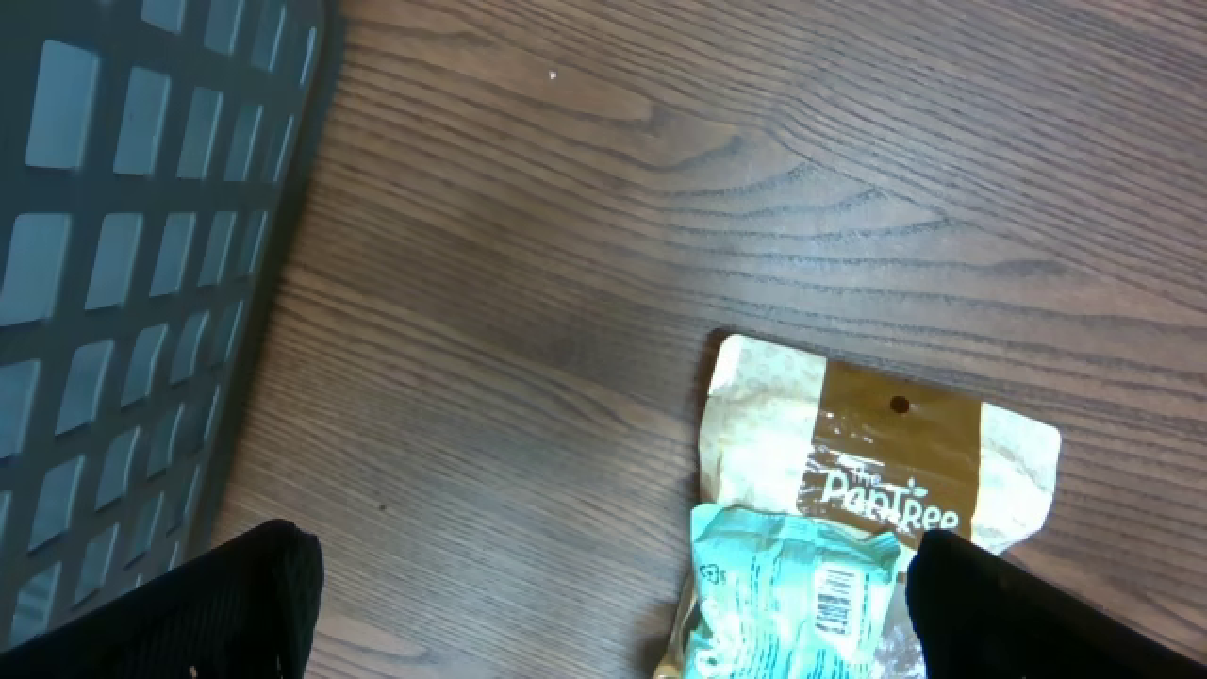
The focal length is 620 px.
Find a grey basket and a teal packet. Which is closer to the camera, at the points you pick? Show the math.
Grey basket: at (157, 87), depth ≈ 14.8 cm
Teal packet: at (794, 581), depth ≈ 23.6 cm
Depths: 14.8 < 23.6
Answer: grey basket
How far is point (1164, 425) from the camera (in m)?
0.264
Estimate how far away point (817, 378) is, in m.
0.249
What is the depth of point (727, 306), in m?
0.268
